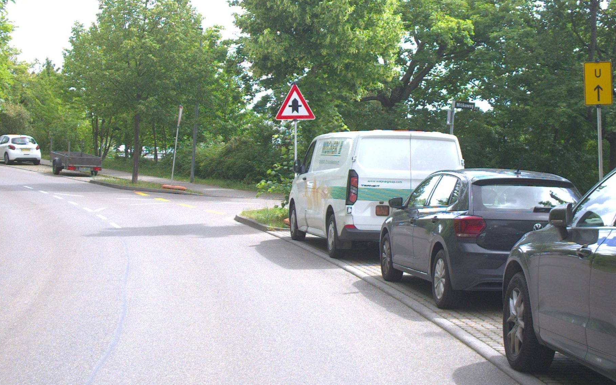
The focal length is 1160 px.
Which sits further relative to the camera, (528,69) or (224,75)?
(224,75)

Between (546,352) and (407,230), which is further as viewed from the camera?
(407,230)

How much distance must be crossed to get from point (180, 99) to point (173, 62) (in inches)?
99.7

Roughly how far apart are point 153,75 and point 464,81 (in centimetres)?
1378

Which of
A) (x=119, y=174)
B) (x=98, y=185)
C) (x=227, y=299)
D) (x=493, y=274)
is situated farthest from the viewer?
(x=119, y=174)

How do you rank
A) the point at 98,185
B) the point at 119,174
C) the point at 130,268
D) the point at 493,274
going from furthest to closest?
the point at 119,174
the point at 98,185
the point at 130,268
the point at 493,274

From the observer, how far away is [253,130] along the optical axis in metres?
51.1

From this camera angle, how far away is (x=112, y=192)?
1552 inches

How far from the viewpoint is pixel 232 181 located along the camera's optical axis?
145 ft

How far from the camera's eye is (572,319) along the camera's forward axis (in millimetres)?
7215

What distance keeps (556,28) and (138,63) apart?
54.6 feet

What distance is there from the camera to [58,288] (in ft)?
46.8

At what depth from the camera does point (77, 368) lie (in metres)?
8.76

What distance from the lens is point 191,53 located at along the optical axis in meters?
44.1

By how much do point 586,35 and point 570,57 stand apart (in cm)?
591

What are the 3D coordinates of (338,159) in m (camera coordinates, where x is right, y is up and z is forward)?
(0.48, 0.51, 18.36)

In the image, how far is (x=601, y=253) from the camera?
691cm

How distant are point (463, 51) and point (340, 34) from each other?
20.3 m

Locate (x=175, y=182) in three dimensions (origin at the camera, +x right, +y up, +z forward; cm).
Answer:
(-517, 39, 4523)

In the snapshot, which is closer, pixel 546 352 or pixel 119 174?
pixel 546 352

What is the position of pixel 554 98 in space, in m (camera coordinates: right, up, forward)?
(8.83, 3.34, 41.49)

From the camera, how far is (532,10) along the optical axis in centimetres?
4798

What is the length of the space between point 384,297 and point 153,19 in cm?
3101
